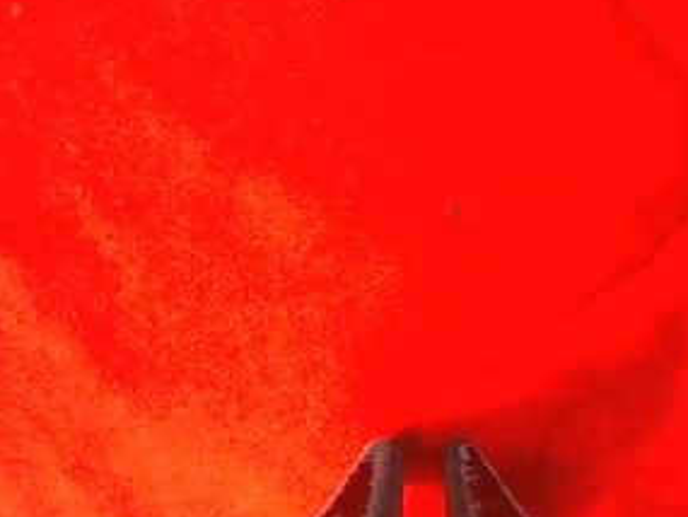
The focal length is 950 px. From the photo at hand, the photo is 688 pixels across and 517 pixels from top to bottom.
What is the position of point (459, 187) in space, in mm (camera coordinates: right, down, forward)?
(17, -10, 138)

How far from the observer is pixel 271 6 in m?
0.136

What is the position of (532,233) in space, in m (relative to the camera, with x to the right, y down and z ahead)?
(0.028, -0.004, 0.138)

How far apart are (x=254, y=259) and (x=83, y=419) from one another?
1.72 inches

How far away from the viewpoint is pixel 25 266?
0.157 m

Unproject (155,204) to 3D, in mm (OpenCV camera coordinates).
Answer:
(-28, -8, 149)

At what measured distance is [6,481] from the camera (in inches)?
6.73

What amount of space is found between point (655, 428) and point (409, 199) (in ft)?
0.172

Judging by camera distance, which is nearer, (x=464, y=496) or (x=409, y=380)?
(x=464, y=496)

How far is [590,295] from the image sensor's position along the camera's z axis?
139 mm

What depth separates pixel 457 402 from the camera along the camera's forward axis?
149mm

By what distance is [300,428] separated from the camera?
0.156 metres

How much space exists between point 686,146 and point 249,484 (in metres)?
0.089

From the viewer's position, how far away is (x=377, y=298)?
0.146 meters

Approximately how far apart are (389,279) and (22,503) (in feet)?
0.266

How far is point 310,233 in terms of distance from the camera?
5.71 inches

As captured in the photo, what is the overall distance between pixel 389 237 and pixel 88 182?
0.155 feet

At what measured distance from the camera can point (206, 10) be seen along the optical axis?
138 millimetres

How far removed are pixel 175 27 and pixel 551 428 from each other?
0.270 feet

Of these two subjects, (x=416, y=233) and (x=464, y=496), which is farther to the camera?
(x=416, y=233)
